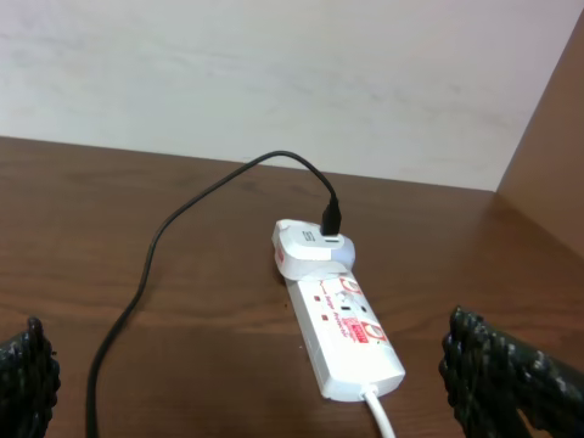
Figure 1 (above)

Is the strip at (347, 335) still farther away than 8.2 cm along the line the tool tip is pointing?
yes
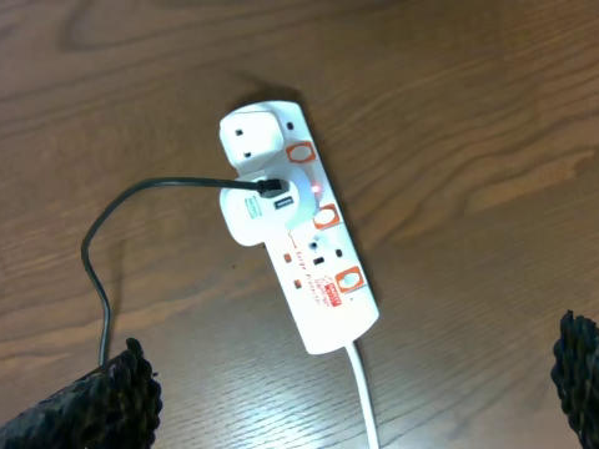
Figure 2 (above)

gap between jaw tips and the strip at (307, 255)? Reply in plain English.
roughly 23 cm
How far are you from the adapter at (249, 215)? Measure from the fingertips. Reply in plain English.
Around 21 cm, I'd say.
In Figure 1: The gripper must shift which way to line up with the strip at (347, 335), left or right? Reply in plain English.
Right, judging by the image.
